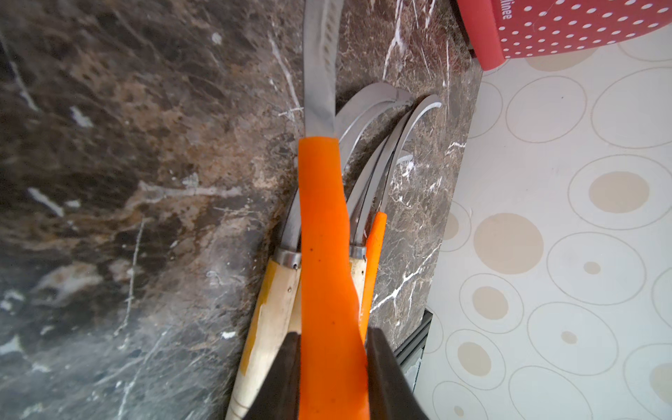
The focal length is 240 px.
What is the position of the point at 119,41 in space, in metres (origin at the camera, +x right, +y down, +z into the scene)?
(-0.073, -0.053, 0.080)

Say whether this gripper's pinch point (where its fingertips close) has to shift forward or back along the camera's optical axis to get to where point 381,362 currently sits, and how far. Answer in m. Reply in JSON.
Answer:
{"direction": "back", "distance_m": 0.021}

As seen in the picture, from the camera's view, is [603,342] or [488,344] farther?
[488,344]

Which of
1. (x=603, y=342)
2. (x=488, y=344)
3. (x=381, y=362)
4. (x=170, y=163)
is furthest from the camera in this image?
(x=488, y=344)

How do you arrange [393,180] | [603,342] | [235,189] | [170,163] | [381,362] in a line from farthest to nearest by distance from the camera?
[603,342] → [393,180] → [235,189] → [170,163] → [381,362]

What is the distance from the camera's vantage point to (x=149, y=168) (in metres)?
0.093

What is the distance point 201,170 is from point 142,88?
34 mm

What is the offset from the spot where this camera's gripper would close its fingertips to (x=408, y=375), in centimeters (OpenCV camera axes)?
(14.0, 24.8, 35.6)

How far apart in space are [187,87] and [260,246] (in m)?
0.082

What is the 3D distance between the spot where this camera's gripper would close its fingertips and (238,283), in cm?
7.0

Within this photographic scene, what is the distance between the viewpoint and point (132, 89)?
3.32 inches

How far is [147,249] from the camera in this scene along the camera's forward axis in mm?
99

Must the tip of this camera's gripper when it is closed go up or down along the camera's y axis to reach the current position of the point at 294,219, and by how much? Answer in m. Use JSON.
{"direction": "up", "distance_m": 0.045}

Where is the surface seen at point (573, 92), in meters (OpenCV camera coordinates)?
(0.386, -0.176, 0.380)

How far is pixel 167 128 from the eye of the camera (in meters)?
0.095

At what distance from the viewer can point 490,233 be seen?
448 millimetres

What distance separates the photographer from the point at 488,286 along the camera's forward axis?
44.9cm

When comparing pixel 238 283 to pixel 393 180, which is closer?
pixel 238 283

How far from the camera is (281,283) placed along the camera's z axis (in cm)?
13.3

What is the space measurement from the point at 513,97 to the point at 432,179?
26.0 cm

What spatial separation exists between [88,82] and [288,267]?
0.106 metres

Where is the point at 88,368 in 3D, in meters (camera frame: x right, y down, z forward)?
(-0.098, 0.059, 0.093)

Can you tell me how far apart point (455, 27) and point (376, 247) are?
0.263 m

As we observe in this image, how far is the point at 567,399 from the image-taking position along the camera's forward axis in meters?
0.379

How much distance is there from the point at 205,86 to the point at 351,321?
10.6cm

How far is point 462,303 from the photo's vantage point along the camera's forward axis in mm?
477

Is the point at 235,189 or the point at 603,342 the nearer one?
the point at 235,189
